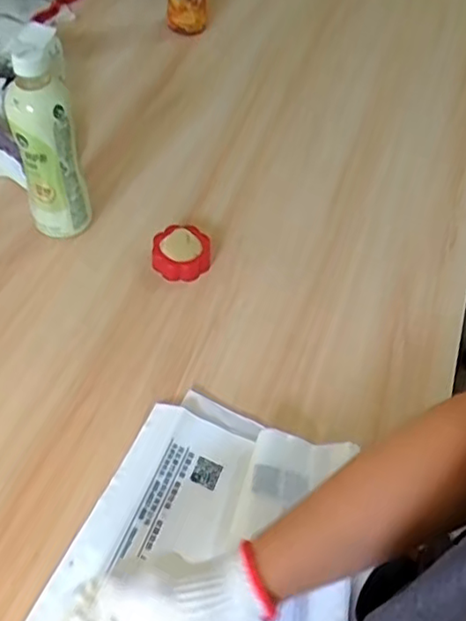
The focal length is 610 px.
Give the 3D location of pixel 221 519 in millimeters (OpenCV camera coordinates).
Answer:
(-9, 167, 498)

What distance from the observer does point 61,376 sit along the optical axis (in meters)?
0.591

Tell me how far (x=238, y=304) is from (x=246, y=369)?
0.080 m

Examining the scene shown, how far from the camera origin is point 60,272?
66.4cm

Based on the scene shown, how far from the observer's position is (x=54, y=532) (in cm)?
52.0

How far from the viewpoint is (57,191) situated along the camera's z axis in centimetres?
64.4

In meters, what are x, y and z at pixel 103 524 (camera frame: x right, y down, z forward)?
(-0.107, 0.176, 0.513)

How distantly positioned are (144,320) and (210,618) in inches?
12.97

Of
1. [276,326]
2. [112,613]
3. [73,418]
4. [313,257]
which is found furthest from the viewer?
[313,257]

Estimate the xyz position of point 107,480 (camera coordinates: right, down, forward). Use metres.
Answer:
(-0.111, 0.149, 0.545)

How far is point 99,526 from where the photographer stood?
512 millimetres

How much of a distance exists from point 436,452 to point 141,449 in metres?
0.265

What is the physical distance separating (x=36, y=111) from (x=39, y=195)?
103 mm

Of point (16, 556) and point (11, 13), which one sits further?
point (11, 13)

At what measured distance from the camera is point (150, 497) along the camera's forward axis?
0.527 meters

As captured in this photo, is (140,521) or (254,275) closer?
(140,521)

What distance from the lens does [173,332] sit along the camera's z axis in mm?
638

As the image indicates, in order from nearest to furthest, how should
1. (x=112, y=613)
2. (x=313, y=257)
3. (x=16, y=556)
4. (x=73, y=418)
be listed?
(x=112, y=613)
(x=16, y=556)
(x=73, y=418)
(x=313, y=257)

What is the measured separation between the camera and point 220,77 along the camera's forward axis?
99.2 centimetres

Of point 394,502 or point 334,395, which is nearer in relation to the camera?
point 394,502

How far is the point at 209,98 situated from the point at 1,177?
1.360 feet

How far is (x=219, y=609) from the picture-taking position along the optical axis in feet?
1.231

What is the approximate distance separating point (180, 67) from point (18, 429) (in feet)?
2.200
